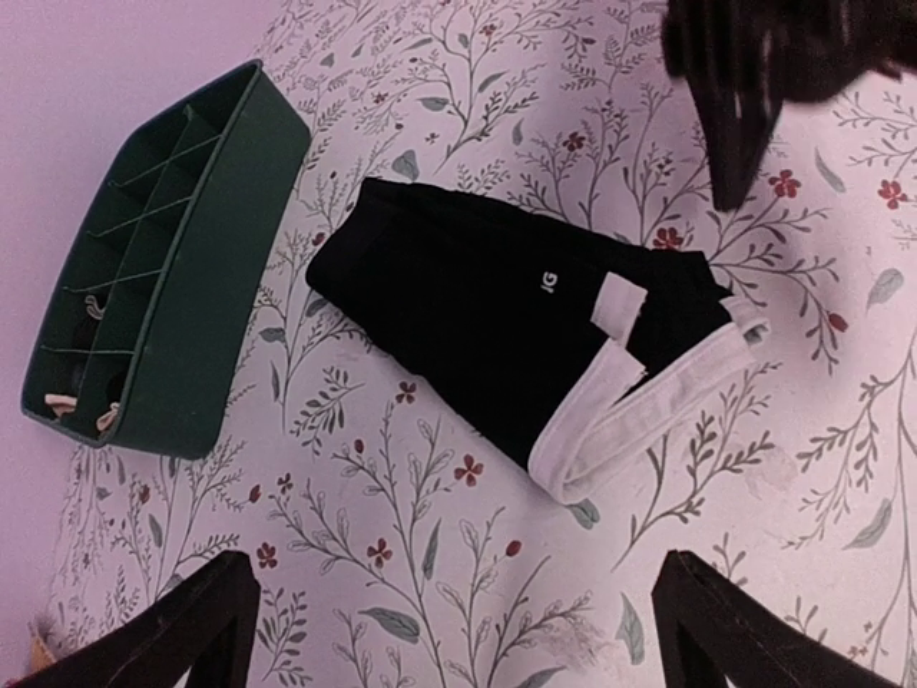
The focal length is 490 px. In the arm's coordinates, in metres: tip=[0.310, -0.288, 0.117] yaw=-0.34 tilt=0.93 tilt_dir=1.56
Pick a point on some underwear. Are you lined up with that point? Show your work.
Underwear: at (570, 340)
Spot straight below the gripper: (564, 558)
Offset right in the image ≈ 0.013 m
Offset up in the image ≈ 0.089 m
Image right, in the arm's axes = (cos(yaw), sin(yaw)) = (cos(-0.34), sin(-0.34)) = (0.943, -0.333)
Image up, in the arm's axes = (-sin(yaw), cos(yaw)) = (0.333, 0.943)
Move = offset right · image right + offset up · image up = 0.013 · (0.943, -0.333) + 0.089 · (0.333, 0.943) = (0.042, 0.080) m
New position = tip + move = (0.310, -0.288) + (0.042, 0.080) = (0.352, -0.208) m
Distance to move = √(0.042² + 0.080²) = 0.090 m
Lined up (within 0.02 m)? 0.090 ≥ 0.02, so no
